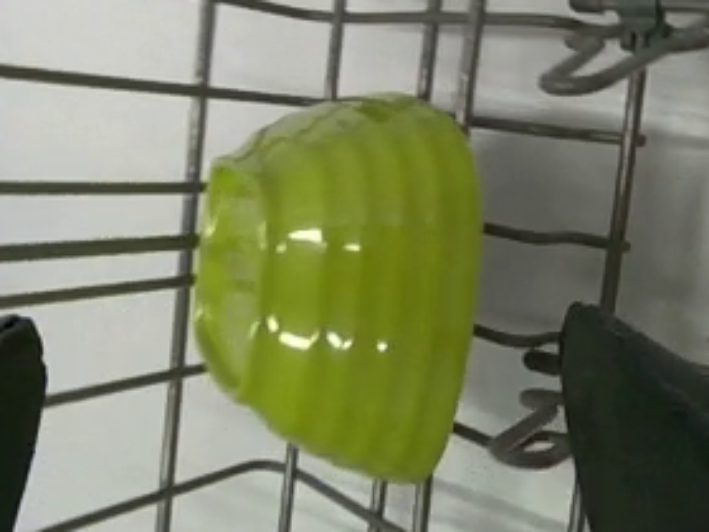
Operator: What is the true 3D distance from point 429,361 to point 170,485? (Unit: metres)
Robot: 0.170 metres.
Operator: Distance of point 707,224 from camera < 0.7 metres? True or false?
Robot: True.
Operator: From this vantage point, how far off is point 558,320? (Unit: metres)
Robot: 0.306 metres.
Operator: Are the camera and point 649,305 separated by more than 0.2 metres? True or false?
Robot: True.
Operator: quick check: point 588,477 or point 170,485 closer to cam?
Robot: Point 588,477.
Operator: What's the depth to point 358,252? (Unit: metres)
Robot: 0.238 metres.
